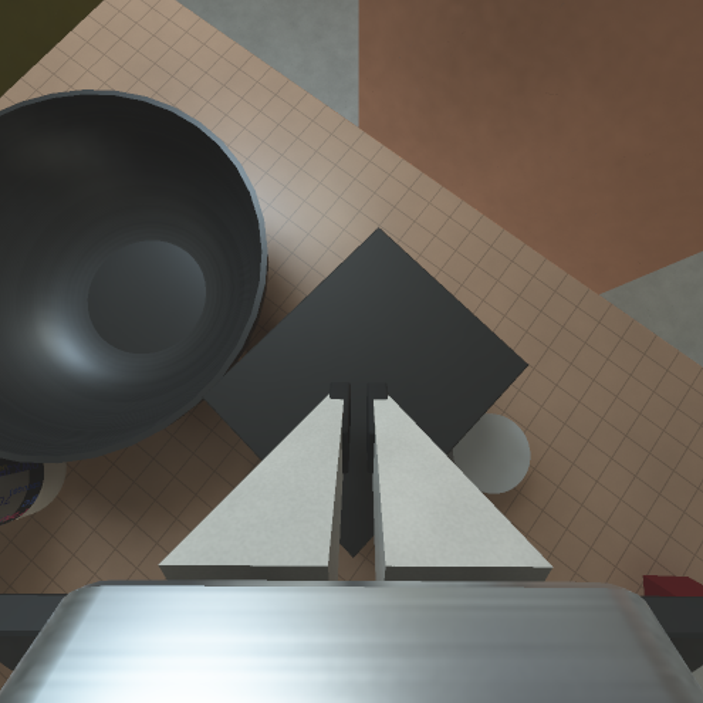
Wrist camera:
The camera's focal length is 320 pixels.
What is the distance between the camera and the bowl at (101, 273)?

roughly 23 cm

Range to the box at (360, 345)?

roughly 14 cm

What distance is the cylinder at (493, 455) from the camera at?

roughly 18 cm

Depth estimate for the point at (6, 39), please.

roughly 31 cm

what's the real distance the point at (6, 39) to the cylinder at (493, 455)

roughly 55 cm

